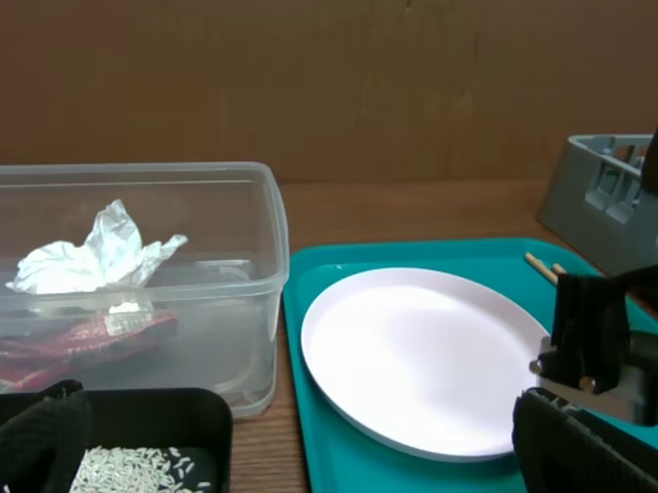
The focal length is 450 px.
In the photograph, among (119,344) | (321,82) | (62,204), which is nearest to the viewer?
(119,344)

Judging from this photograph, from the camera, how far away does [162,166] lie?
1.218 feet

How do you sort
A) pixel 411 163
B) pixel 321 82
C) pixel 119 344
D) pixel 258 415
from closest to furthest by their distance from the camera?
pixel 119 344 < pixel 258 415 < pixel 321 82 < pixel 411 163

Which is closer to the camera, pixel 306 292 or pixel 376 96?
pixel 306 292

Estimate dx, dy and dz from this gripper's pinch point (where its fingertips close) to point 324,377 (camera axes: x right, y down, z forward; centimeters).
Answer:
(0.3, 5.6, 21.2)

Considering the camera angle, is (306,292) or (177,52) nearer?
(306,292)

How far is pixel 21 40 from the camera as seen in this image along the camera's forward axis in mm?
486

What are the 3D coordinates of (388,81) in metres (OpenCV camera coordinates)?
(0.076, -0.212, 0.576)

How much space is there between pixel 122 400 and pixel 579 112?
2.223ft

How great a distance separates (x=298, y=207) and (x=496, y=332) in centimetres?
28.9

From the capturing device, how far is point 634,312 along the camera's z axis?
0.394m

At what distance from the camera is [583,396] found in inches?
6.69

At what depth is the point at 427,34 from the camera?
55.5 centimetres

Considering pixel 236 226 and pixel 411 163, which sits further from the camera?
pixel 411 163

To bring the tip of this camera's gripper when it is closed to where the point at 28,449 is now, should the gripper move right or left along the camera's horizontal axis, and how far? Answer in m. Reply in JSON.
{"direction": "left", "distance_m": 0.045}

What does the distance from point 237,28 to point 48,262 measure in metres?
0.344

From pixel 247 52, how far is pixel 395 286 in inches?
13.33

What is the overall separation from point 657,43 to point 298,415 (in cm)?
67.8

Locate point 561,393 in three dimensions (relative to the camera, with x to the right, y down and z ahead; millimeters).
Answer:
(90, 57, 176)

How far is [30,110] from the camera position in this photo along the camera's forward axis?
52.6cm

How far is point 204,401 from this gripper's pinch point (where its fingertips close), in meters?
0.171

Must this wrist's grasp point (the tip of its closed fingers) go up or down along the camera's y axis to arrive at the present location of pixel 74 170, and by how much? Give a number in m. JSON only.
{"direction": "up", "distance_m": 0.098}

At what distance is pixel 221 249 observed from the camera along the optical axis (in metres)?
0.420

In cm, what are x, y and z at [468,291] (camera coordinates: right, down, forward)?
(12.0, 3.9, 39.1)

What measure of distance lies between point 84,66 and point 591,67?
2.141 feet

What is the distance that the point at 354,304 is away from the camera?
37.6 cm

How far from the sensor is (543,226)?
559mm
